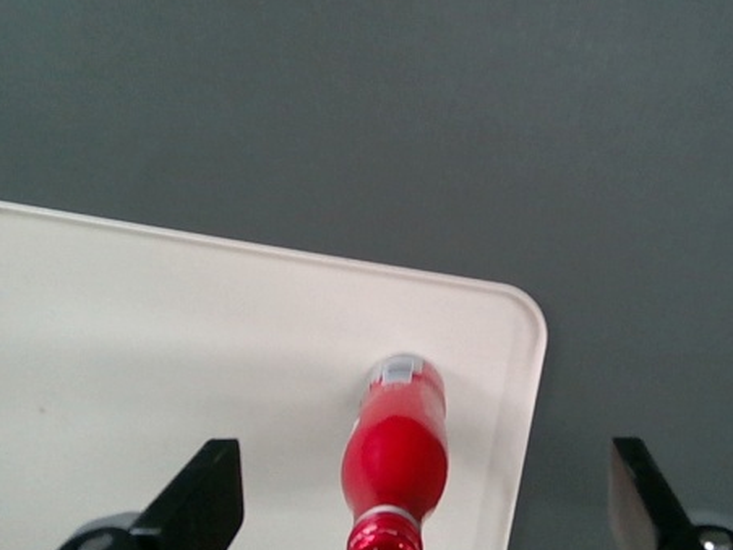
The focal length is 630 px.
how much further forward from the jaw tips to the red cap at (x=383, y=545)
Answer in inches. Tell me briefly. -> 1.9 inches forward.
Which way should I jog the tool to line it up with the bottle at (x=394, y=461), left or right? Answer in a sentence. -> Pretty sure it's left.
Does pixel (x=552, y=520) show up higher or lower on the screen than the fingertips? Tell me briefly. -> In the image, pixel (x=552, y=520) appears lower than the fingertips.
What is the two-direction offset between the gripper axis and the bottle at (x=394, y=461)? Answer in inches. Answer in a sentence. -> The alignment correction needed for the bottle at (x=394, y=461) in the gripper's frame is 0.6 inches left and 2.0 inches down.
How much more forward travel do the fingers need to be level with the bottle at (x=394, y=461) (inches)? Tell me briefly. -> Approx. 3.6 inches.
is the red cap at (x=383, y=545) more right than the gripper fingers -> No
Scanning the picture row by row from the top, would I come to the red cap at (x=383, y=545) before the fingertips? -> No.
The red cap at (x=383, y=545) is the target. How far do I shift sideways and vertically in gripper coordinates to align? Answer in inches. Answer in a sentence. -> It's 0.6 inches left and 2.3 inches down in the gripper's frame.
